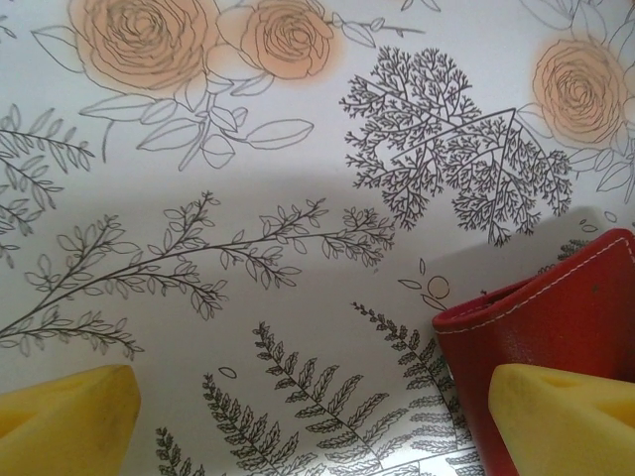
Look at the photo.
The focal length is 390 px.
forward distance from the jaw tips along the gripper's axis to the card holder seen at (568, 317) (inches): 0.7
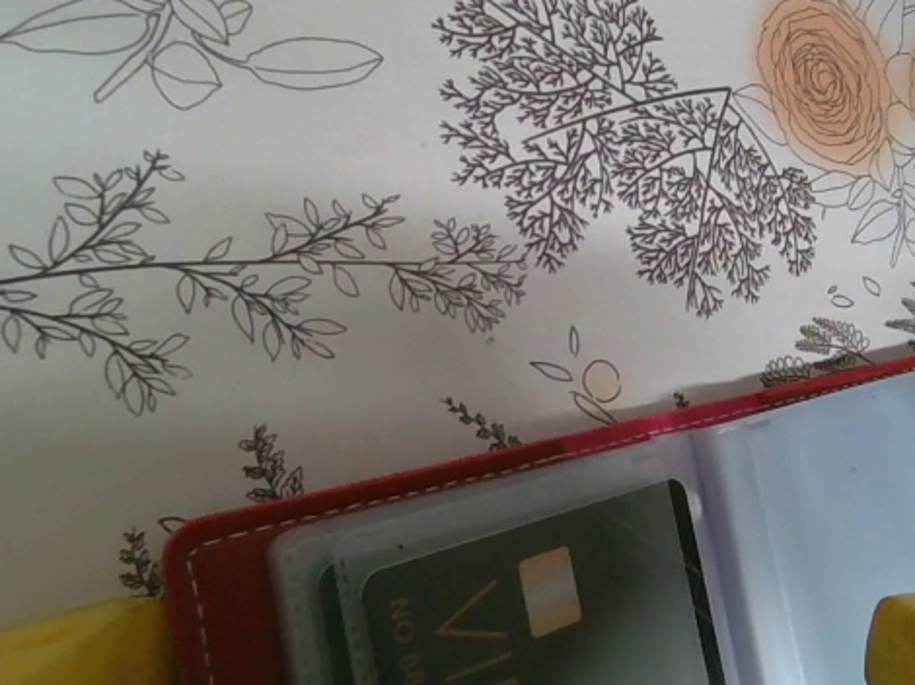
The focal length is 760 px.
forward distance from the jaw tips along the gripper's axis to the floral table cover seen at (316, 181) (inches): 1.7
